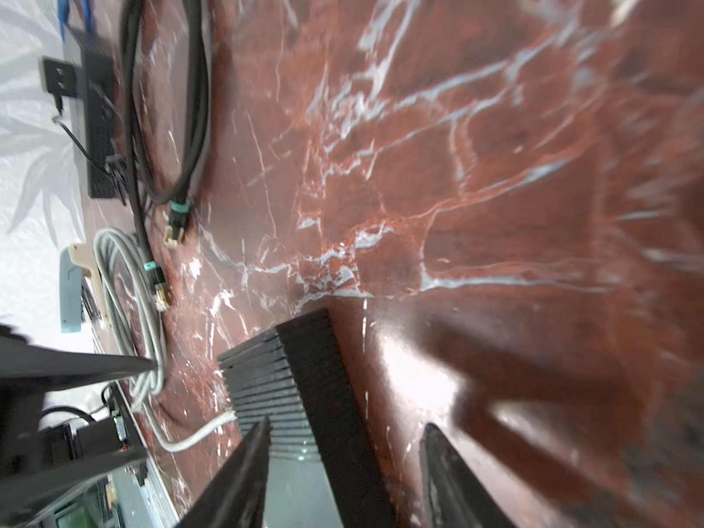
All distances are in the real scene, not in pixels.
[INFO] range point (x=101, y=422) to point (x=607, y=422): 67 cm
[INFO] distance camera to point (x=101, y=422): 48 cm
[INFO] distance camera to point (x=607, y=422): 7 cm
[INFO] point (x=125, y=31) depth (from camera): 25 cm
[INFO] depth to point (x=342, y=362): 13 cm
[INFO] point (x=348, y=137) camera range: 12 cm
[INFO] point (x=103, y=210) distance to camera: 44 cm
